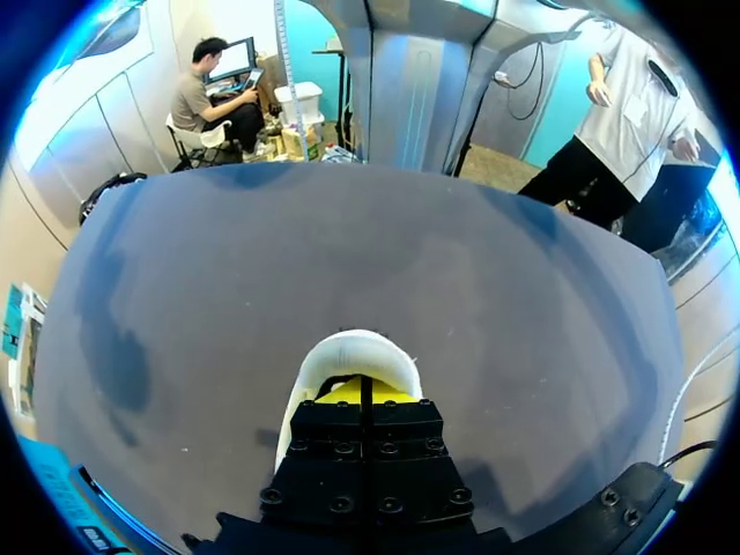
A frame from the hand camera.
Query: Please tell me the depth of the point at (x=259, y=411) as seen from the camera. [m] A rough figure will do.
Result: 0.17 m.
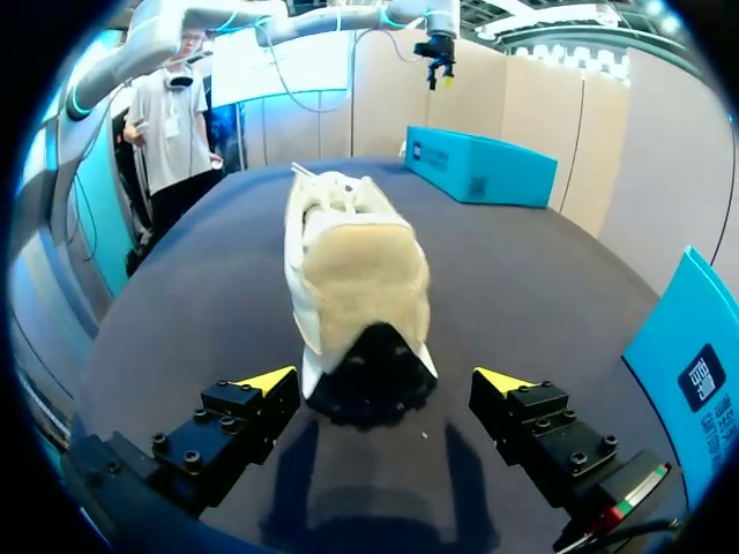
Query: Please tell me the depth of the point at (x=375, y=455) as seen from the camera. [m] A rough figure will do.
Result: 0.12 m.
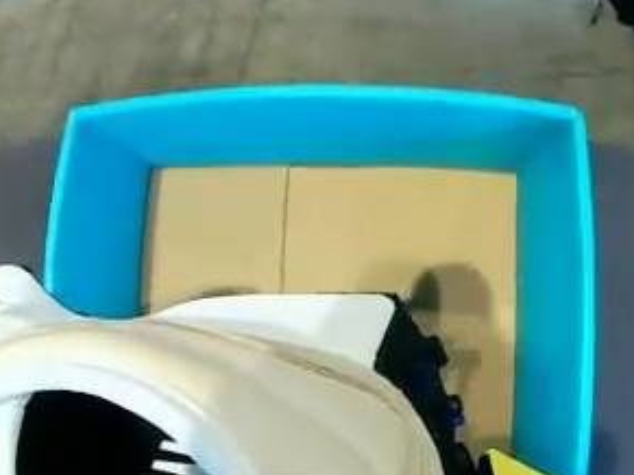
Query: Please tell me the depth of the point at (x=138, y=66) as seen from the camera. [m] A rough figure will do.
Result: 1.40 m.
